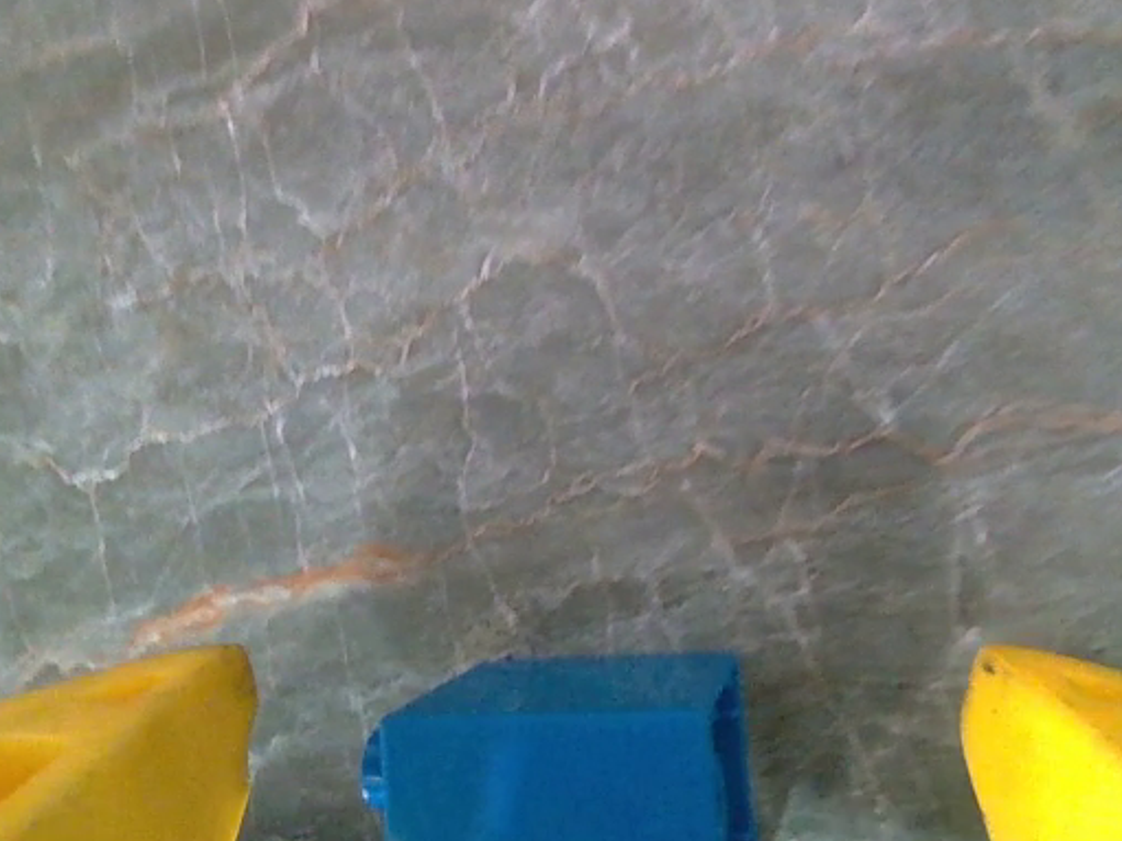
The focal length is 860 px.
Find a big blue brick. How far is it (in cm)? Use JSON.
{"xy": [543, 778], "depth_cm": 9.3}
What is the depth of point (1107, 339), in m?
0.113
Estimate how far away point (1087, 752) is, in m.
0.071
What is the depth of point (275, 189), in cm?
14.7
